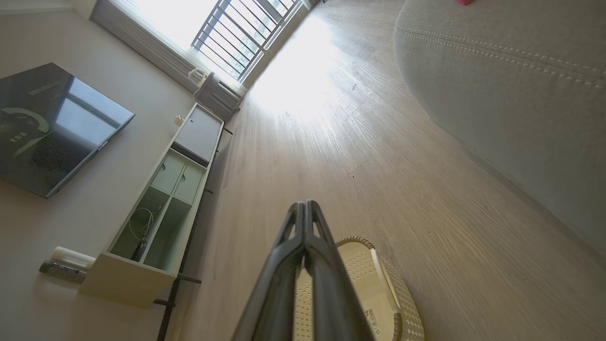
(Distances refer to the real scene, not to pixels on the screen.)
(1) What's the straight distance from the point at (526, 234) over to the point at (555, 139)? Roughly is fine. Tell me briefly.
Solution: It's about 31 cm.
(2) Camera distance of the point at (337, 229)? Roughly is fine. Tell me briefly.
Solution: Roughly 73 cm from the viewpoint.
(3) So how much further back is the point at (136, 131) than the point at (526, 234), then? Roughly is fine. Tell me briefly.
Solution: Roughly 183 cm farther from the camera.
(4) Along the viewing direction, how far away is the point at (555, 139)? Roughly is fine. Tell me briefly.
Solution: Looks like 18 cm.
(5) For the point at (139, 246) and the point at (92, 273), how much farther from the camera is the first? Roughly is fine. Tell me briefly.
Solution: Approximately 16 cm.
(6) I want to know how far the point at (255, 85) is from the camera. Roughly is fine. Tell me briefly.
Solution: The camera is 334 cm from the point at (255, 85).
(7) How far is it from the point at (139, 246) over to the point at (255, 85)? Roughly is fine. Tell me briefly.
Solution: Best guess: 266 cm.
